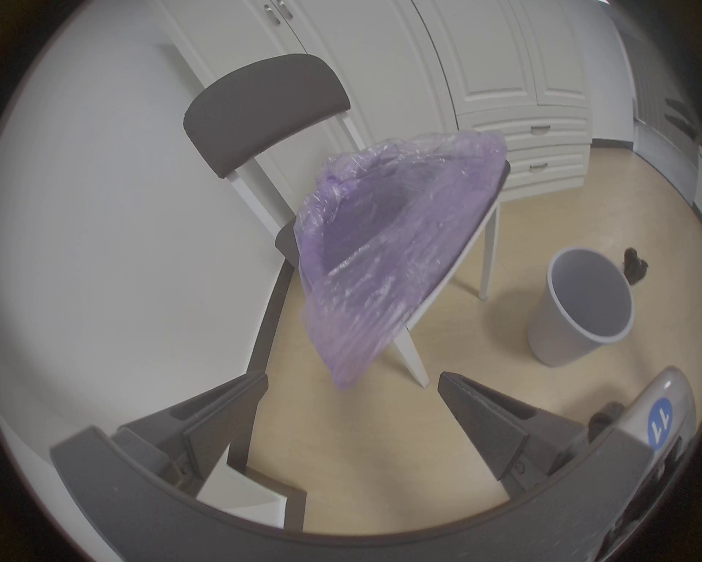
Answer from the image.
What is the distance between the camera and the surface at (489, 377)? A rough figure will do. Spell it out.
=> forty centimetres
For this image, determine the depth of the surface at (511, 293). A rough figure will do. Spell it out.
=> fifty centimetres
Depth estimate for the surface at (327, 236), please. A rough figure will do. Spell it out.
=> twenty-five centimetres
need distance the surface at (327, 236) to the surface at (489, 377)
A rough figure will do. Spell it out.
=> fifty-three centimetres
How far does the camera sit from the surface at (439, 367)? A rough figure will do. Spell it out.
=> forty-eight centimetres
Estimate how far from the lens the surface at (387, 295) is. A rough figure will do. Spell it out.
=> thirteen centimetres
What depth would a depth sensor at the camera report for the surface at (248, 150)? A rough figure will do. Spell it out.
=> thirty-one centimetres
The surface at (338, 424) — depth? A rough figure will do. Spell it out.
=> forty-nine centimetres
